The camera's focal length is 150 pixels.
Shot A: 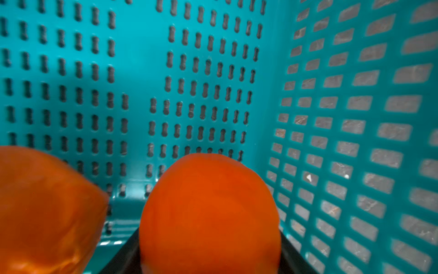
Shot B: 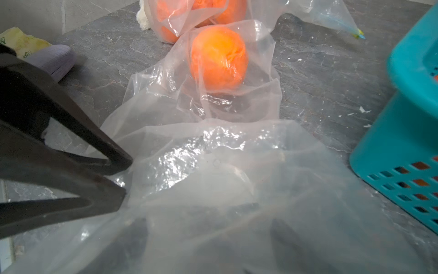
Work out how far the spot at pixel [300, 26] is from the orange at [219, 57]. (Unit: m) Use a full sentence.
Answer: The actual distance between the spot at pixel [300, 26] and the orange at [219, 57] is close to 0.227 metres.
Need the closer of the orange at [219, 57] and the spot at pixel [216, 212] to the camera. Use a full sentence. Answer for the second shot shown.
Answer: The orange at [219, 57] and the spot at pixel [216, 212] differ in depth, and the closer of them is the spot at pixel [216, 212].
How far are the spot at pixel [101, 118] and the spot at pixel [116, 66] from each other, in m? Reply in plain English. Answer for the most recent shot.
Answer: Straight-line distance, the spot at pixel [101, 118] to the spot at pixel [116, 66]: 0.116 metres.
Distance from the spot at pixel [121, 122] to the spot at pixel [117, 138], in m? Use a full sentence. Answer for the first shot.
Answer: The vector from the spot at pixel [117, 138] to the spot at pixel [121, 122] has a length of 0.011 metres.
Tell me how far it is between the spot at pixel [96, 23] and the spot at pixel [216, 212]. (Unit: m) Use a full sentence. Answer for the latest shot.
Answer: In the real scene, the spot at pixel [96, 23] and the spot at pixel [216, 212] are separated by 0.513 metres, point to point.
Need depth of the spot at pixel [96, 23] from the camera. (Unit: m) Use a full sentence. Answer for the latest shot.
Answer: The spot at pixel [96, 23] has a depth from the camera of 0.391 metres.
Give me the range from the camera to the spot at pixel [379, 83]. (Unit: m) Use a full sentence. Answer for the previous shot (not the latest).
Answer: Measured from the camera, the spot at pixel [379, 83] is 0.069 metres away.
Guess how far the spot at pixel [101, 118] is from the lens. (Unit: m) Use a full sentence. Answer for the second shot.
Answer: The estimated depth of the spot at pixel [101, 118] from the camera is 0.221 metres.
